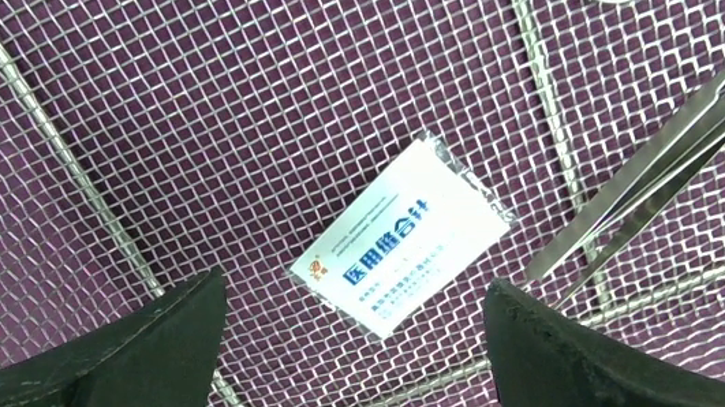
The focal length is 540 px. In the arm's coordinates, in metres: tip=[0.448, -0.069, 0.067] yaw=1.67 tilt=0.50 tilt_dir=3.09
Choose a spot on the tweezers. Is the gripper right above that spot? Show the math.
Tweezers: pixel (709, 120)
Going straight down, the gripper lands at: (343, 225)
Offset right in the picture ≈ 0.124 m
Offset up in the picture ≈ 0.037 m
Picture right, in the arm's axes = (cos(yaw), sin(yaw)) = (cos(1.67), sin(1.67)) = (-0.099, 0.995)
Picture up, in the arm's axes = (-sin(yaw), cos(yaw)) = (-0.995, -0.099)
Move = offset right * picture right + offset up * picture up = 0.124 * (-0.099, 0.995) + 0.037 * (-0.995, -0.099) = (-0.049, 0.120) m
New position = tip + move = (0.448, -0.069) + (-0.049, 0.120) = (0.399, 0.051) m
Length of the move = sqrt((-0.049)^2 + 0.120^2) = 0.130 m
Lined up (within 0.02 m)? 0.130 >= 0.02, so no
